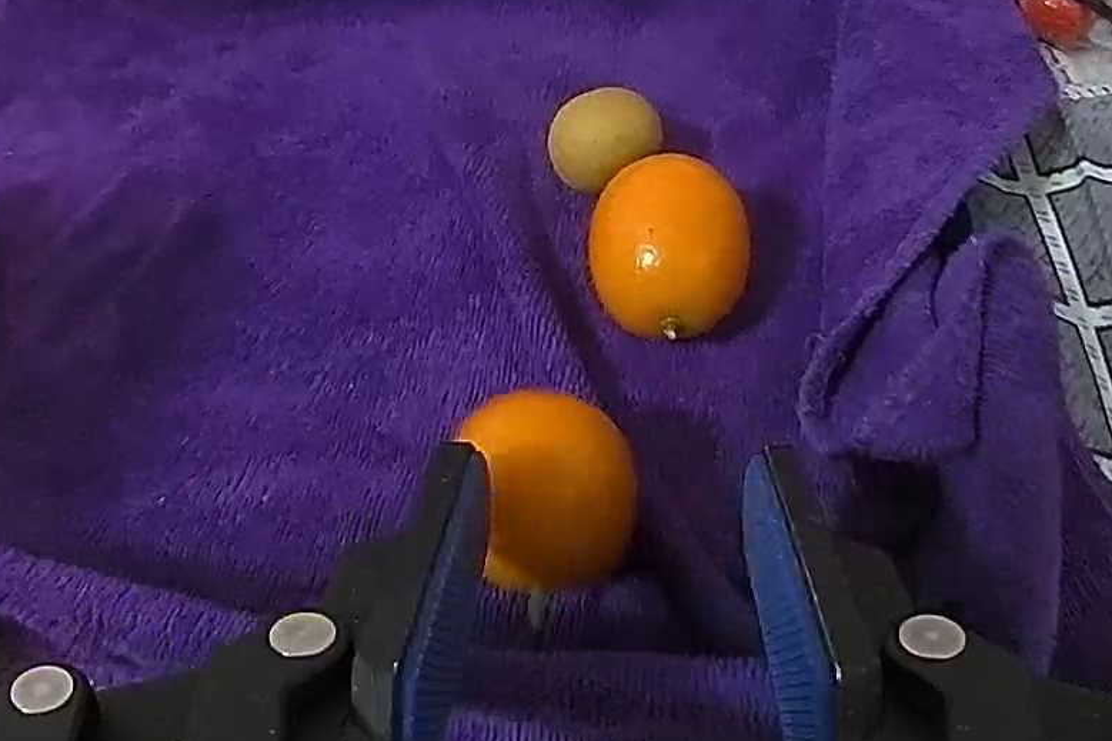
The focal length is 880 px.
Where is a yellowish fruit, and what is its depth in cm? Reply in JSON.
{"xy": [604, 136], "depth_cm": 19.1}
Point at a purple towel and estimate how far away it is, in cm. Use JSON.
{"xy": [259, 162], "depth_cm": 22.0}
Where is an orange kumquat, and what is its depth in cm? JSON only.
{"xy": [551, 490], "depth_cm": 12.9}
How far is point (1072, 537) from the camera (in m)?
0.130
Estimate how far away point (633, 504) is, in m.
0.135
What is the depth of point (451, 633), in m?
0.086
